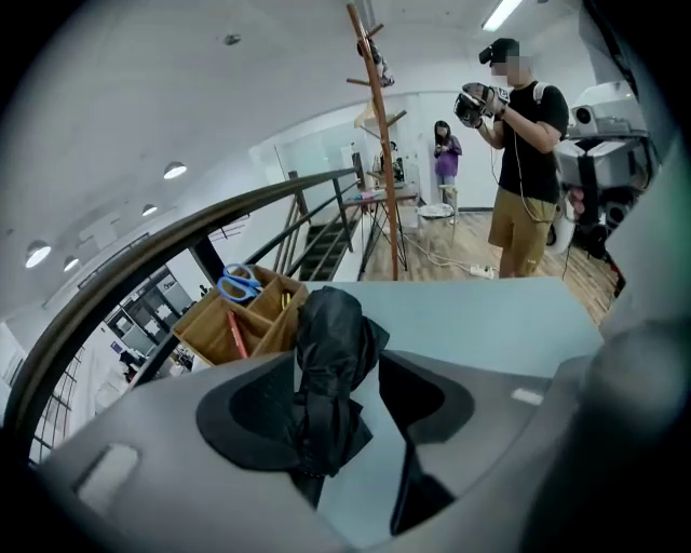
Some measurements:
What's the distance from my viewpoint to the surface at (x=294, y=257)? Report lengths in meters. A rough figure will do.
3.08
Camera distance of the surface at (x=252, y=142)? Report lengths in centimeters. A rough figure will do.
268
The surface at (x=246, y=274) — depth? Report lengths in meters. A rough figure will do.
0.30
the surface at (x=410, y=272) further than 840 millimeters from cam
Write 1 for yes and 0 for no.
1
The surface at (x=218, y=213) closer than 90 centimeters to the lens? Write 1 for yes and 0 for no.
1
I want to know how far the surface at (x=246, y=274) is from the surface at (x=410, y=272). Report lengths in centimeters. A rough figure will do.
153
